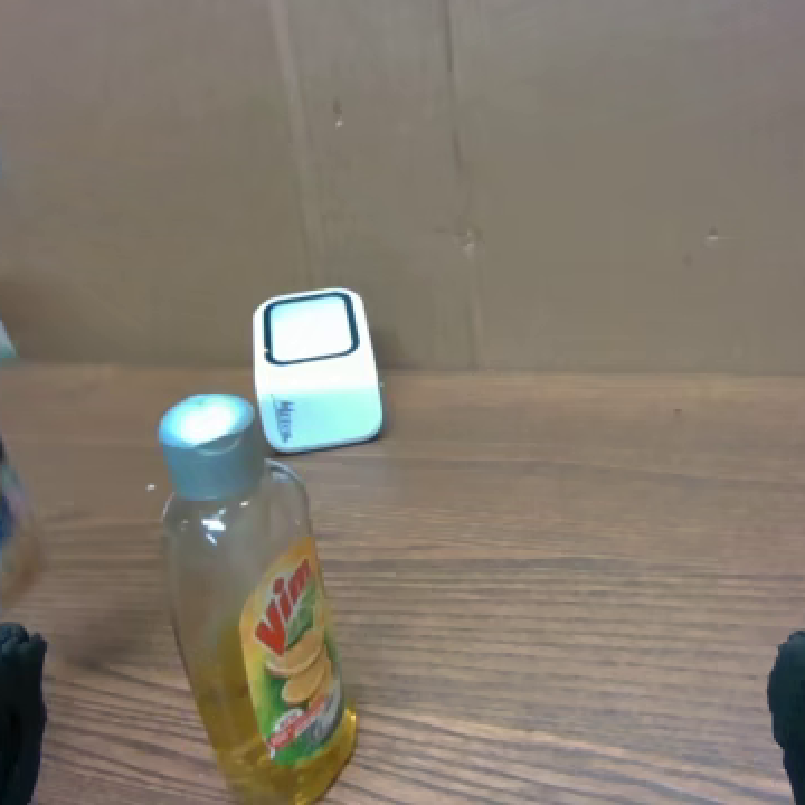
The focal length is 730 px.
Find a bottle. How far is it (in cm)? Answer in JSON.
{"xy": [244, 573], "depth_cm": 23.7}
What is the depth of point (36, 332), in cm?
80.3
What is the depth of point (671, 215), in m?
0.558
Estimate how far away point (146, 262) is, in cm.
72.0
